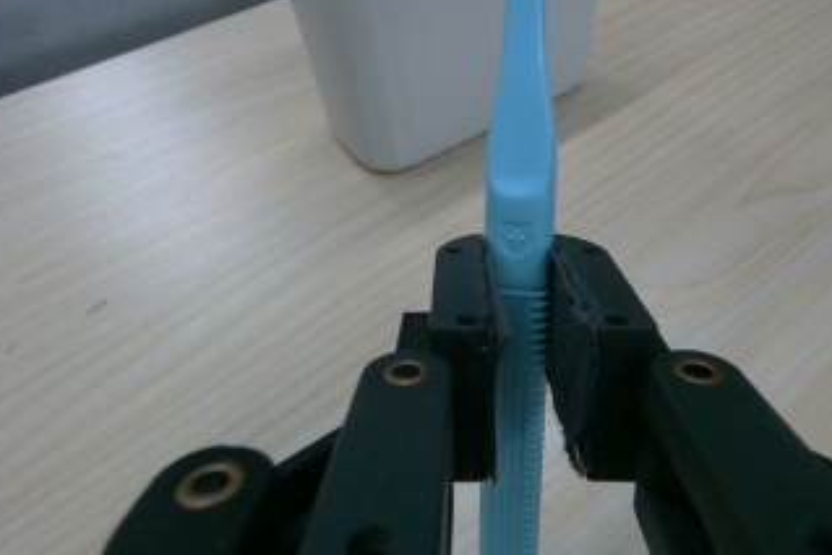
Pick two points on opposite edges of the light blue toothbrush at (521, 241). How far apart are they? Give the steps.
Physical size: about 1.1 cm
Edge pixels: (488, 241), (550, 242)
Apparent size = sqrt((550 - 488)^2 + (242 - 241)^2) = 62 px
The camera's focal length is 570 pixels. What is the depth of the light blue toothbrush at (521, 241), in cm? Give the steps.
Distance from the camera = focal length * physical size / apparent size = 570 * 1.1 / 62 = 10.1 cm
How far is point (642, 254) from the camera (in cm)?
24.5
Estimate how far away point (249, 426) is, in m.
0.200
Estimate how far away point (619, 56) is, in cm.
34.5
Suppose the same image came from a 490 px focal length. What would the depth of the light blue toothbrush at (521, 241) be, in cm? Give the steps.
Distance from the camera = focal length * physical size / apparent size = 490 * 1.1 / 62 = 8.7 cm
